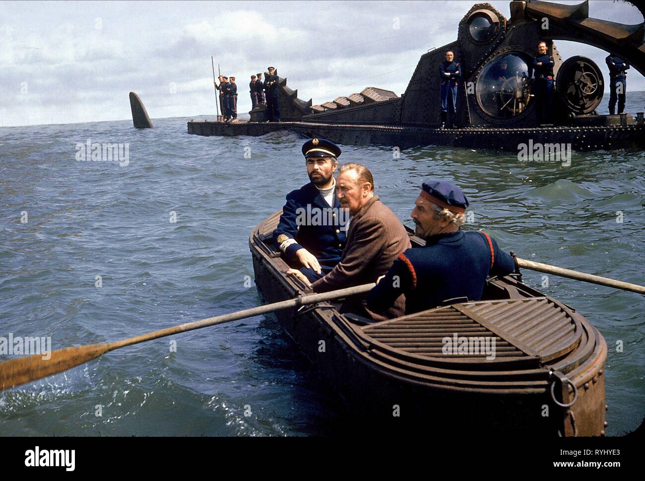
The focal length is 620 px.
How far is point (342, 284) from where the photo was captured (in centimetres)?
492

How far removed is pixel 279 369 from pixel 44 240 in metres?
7.91

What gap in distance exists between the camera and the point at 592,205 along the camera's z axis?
11.3 m

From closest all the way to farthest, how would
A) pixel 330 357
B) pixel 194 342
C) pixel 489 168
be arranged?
pixel 330 357
pixel 194 342
pixel 489 168

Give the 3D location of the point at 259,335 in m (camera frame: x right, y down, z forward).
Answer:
(-0.72, 1.09, 7.03)

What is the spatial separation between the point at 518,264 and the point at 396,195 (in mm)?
8583

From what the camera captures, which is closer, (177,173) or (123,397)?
(123,397)

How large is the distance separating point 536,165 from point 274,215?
943cm

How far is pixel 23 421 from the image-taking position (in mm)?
5480

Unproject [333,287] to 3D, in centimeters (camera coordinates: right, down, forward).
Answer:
(9, 38, 501)

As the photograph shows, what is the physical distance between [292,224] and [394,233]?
179 centimetres

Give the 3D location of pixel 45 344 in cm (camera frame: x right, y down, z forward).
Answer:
(-325, 121, 721)

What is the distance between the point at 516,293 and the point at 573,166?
10919 millimetres

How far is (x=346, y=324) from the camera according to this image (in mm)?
4426

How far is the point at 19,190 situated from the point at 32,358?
15103 millimetres

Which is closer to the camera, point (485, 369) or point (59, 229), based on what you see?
point (485, 369)

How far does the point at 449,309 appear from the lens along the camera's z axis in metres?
4.15

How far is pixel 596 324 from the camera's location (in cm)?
657

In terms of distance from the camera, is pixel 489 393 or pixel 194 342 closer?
pixel 489 393

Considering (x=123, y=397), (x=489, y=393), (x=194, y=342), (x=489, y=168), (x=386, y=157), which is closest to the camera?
(x=489, y=393)

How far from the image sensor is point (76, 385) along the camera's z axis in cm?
614

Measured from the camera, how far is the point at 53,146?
3080 cm

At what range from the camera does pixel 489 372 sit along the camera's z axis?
141 inches
